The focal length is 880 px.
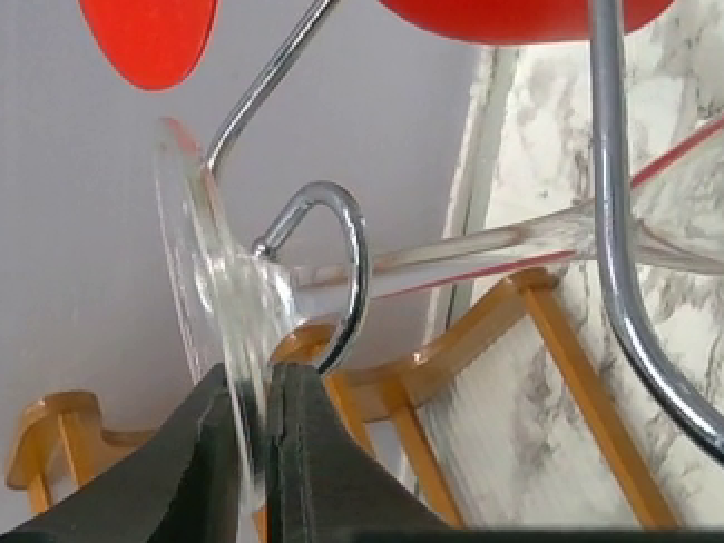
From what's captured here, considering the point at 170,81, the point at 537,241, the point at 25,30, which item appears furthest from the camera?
the point at 25,30

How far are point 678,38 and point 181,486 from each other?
1.461 ft

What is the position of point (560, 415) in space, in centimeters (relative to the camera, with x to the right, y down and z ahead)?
(12.3, 9.0, 55.4)

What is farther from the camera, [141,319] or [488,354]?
[488,354]

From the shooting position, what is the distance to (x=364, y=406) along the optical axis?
61.4 cm

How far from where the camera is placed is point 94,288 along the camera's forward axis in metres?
0.503

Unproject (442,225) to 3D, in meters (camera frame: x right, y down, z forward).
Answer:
(0.057, -0.033, 0.638)

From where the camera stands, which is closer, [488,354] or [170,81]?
[170,81]

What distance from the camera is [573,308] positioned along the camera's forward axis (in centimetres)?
53.9

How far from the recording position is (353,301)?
14.1cm

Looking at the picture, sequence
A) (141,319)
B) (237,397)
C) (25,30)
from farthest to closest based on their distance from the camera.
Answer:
(141,319) > (25,30) > (237,397)

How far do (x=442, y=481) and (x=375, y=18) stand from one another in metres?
0.331

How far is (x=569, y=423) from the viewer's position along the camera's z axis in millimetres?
549

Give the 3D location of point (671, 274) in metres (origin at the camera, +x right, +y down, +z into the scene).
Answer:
(0.166, 0.002, 0.482)

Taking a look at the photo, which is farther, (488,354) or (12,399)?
(488,354)

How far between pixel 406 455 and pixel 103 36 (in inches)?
19.26

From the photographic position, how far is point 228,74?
0.506 m

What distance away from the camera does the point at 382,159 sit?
0.588 meters

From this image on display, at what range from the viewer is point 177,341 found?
547 mm

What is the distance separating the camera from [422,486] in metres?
0.646

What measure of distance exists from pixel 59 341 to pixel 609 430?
0.319 meters

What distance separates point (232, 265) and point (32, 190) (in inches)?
14.43
